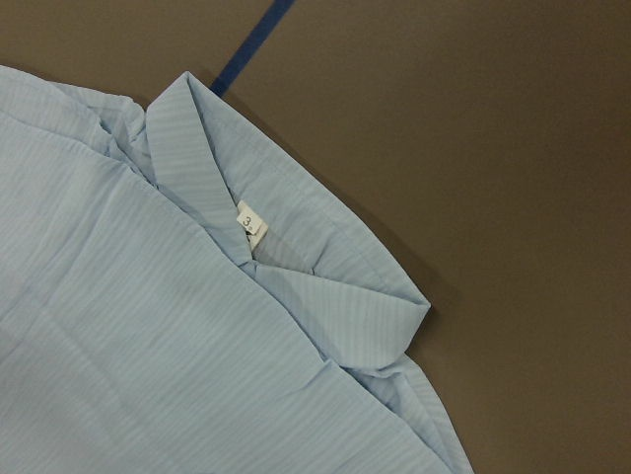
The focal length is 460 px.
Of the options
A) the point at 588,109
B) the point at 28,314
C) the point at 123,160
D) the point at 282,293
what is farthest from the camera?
the point at 28,314

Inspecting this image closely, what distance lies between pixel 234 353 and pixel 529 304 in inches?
7.18

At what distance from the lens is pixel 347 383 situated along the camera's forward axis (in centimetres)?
27.4

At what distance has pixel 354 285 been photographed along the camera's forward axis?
0.264m

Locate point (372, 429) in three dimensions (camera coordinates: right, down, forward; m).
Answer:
(0.033, 0.116, 0.274)

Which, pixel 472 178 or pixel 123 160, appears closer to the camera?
pixel 472 178

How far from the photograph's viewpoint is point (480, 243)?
24.2cm

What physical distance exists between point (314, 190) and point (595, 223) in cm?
14.6

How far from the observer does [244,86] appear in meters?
0.273

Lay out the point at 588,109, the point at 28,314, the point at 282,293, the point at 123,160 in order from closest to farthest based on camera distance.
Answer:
the point at 588,109
the point at 282,293
the point at 123,160
the point at 28,314

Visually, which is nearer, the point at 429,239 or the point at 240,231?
the point at 429,239

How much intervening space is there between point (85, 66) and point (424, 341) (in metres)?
0.284

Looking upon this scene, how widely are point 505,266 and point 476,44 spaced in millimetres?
114

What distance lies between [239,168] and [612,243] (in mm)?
206

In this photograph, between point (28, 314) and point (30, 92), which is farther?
point (28, 314)

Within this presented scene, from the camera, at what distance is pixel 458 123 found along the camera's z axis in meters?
0.236

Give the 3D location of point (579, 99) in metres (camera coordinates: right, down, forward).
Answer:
(0.125, -0.065, 0.217)

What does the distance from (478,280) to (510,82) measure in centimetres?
10.2

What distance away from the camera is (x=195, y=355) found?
31.2 centimetres

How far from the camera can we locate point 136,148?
304mm

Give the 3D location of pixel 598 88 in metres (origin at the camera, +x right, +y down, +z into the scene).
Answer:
(0.133, -0.069, 0.214)

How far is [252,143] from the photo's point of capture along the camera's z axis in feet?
0.905

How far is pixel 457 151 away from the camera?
23.8 centimetres
